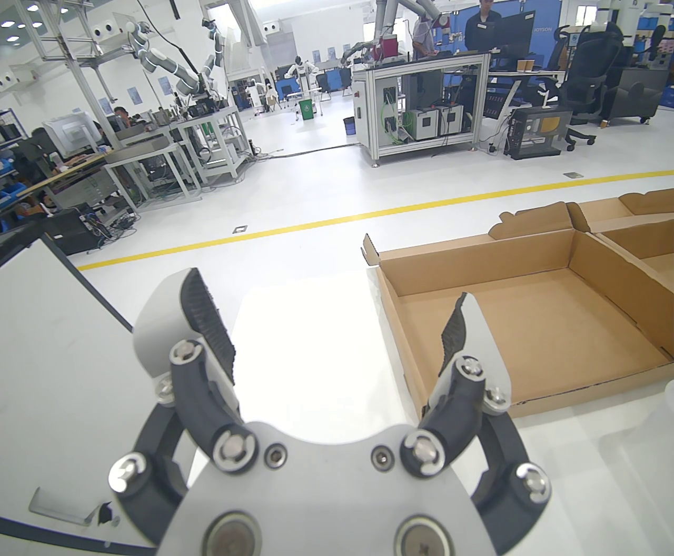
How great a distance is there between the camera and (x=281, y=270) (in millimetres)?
1707

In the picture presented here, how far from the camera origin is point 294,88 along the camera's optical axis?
19.430ft

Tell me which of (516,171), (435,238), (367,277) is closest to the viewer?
(367,277)

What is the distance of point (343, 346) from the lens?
1.190 feet

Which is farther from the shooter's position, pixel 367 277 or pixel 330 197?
pixel 330 197

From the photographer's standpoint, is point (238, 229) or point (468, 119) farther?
point (468, 119)

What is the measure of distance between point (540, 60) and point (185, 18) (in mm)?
5010

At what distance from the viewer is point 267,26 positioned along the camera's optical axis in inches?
204.68

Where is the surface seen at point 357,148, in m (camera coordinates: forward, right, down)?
(3.443, 0.403, -1.844)

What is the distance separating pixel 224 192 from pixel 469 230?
2.748 m

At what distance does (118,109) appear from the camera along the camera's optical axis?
3.314 m

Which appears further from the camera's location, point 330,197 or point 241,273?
point 330,197

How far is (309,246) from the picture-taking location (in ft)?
6.091

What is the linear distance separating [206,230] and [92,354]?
7.133 ft

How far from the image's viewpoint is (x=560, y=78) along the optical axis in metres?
2.123

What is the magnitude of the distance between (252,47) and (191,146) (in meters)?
4.112

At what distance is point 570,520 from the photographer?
0.586 feet

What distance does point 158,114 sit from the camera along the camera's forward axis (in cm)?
302.3

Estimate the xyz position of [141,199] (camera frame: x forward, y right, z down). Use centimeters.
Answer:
(344.9, -264.9, -116.6)

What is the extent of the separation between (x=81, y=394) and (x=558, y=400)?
0.664 metres

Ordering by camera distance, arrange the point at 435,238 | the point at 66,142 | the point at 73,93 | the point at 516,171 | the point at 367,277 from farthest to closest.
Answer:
the point at 73,93, the point at 66,142, the point at 516,171, the point at 435,238, the point at 367,277

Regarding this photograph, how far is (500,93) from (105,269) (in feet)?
14.211

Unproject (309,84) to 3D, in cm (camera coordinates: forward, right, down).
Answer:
(571.7, -43.0, -461.5)
